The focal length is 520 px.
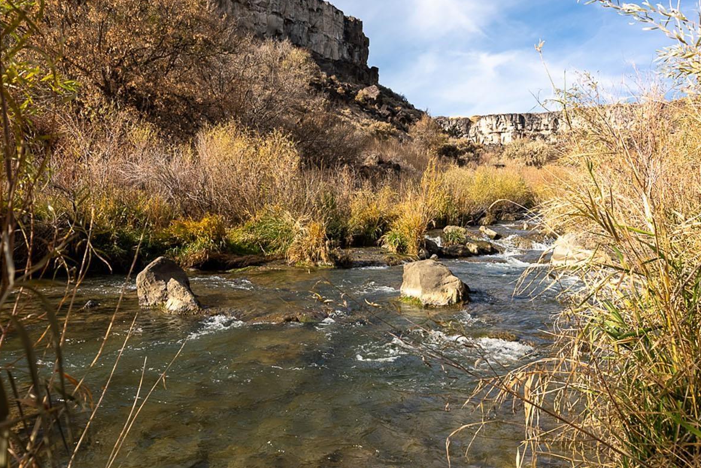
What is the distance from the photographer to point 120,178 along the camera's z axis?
392 inches

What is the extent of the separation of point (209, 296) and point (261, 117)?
12.7 meters

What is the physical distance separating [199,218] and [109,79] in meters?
6.81

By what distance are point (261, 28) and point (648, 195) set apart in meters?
41.2

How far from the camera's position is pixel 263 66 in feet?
67.2

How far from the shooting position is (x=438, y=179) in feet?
47.3

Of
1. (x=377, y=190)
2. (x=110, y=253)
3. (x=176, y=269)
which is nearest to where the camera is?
(x=176, y=269)

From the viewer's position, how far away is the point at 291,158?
12357mm

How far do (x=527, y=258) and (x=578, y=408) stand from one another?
6.93 meters

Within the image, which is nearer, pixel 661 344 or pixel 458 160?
pixel 661 344

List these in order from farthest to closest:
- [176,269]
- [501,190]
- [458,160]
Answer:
[458,160]
[501,190]
[176,269]

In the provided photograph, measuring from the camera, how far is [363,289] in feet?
25.2

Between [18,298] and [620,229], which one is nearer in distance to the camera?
[18,298]

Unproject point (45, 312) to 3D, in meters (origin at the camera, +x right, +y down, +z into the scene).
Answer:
(-0.59, 0.15, 0.99)

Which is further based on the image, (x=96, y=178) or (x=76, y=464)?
(x=96, y=178)

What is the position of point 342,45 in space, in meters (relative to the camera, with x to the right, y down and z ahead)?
(-0.84, -17.52, 48.90)

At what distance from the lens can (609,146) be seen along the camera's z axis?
9.27ft

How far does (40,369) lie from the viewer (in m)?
4.04

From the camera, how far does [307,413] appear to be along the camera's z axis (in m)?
3.74

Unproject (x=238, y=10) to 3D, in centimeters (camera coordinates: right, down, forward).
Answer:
(-778, -1545, 3625)

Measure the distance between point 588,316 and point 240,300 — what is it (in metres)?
5.20

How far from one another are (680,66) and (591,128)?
89 centimetres

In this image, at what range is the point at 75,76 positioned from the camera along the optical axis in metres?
12.7
